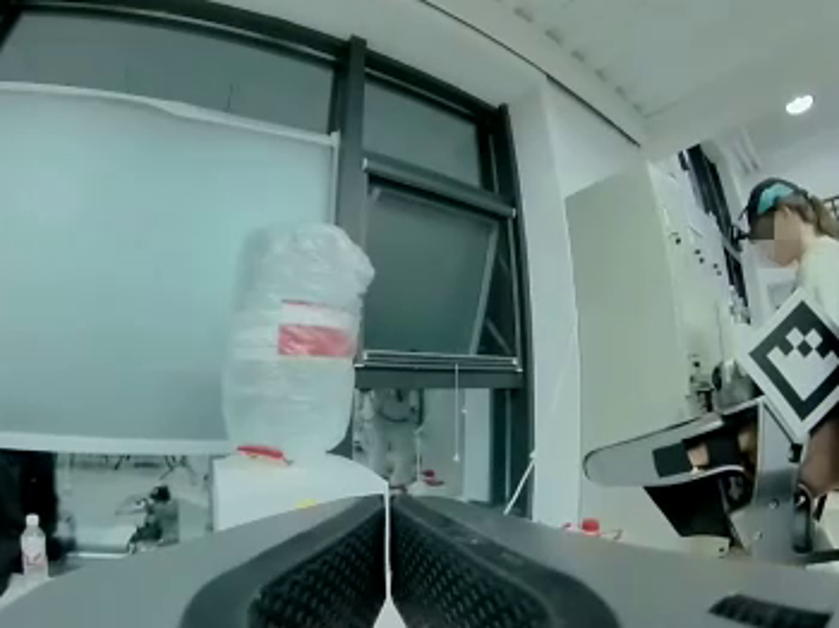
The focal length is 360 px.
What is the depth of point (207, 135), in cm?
130.0
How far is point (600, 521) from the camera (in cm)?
128.1
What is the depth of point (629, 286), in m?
1.335
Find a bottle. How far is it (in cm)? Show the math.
Pixel: (291, 379)
Opposite edges: (278, 454), (313, 227)
Span in pixels = sqrt((313 - 278)**2 + (454 - 227)**2) = 230 px
Real span ~ 46.7 cm
Distance from the camera = focal length * real span / span in pixels = 360 * 46.7 / 230 = 73.1 cm
